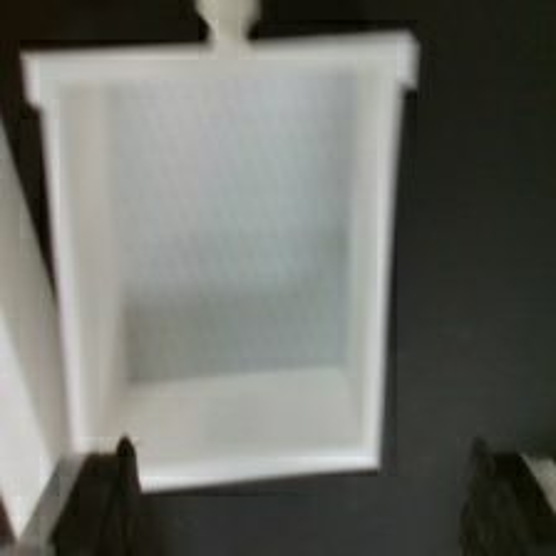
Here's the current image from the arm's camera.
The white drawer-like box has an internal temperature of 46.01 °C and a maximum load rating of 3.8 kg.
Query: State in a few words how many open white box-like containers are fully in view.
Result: Just one
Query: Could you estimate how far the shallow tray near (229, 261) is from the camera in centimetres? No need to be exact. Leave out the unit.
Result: 17
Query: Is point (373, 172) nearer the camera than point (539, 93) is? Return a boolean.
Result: True
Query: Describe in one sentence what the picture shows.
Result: A blurry view looks into an empty, open white drawer-like box with a pale grey textured bottom, set against a dark surface, with dark gripper fingers at the lower corners.
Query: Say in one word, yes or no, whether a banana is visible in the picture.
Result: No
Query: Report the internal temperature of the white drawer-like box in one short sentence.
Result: The internal temperature of the white drawer-like box is 46.01 °C.
